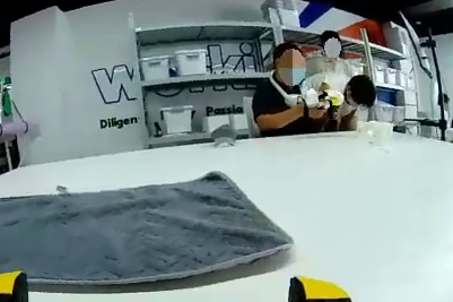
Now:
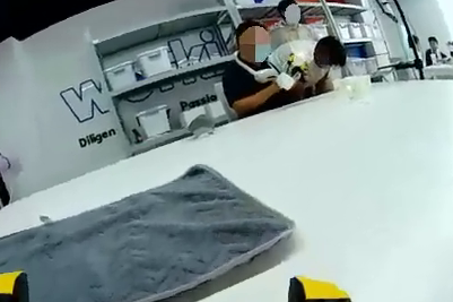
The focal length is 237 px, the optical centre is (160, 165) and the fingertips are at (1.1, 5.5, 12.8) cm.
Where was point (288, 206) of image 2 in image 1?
[292, 225]
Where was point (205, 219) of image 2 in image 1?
[215, 221]
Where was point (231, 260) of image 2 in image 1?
[235, 258]
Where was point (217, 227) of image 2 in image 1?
[227, 231]
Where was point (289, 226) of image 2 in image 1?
[288, 242]
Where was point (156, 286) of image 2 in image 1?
[167, 268]
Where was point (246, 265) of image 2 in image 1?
[248, 265]
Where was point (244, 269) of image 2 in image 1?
[245, 268]
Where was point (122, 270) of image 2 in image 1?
[137, 249]
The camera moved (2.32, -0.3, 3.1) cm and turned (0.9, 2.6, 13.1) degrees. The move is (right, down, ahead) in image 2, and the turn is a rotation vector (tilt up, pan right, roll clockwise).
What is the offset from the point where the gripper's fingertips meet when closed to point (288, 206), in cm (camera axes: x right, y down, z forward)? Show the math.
Same point in image 1: (292, 225)
Lens distortion: too large to triangulate
Depth ≈ 22.7 cm
Right of the camera ≈ 13.9 cm
Down from the camera ≈ 4.4 cm
From the fingertips = (right, down, depth) - fingertips = (13.9, 4.4, 22.7) - (1.1, 5.5, 12.8) = (12.8, -1.1, 9.9) cm
Is that point where the fingertips would close? no
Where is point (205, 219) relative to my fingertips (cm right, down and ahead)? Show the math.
Same point in image 1: (215, 221)
Lens distortion: too large to triangulate
Depth ≈ 26.9 cm
Right of the camera ≈ 5.3 cm
Down from the camera ≈ 6.4 cm
From the fingertips = (right, down, depth) - fingertips = (5.3, 6.4, 26.9) - (1.1, 5.5, 12.8) = (4.2, 0.9, 14.1) cm
Is that point where the fingertips would close? no
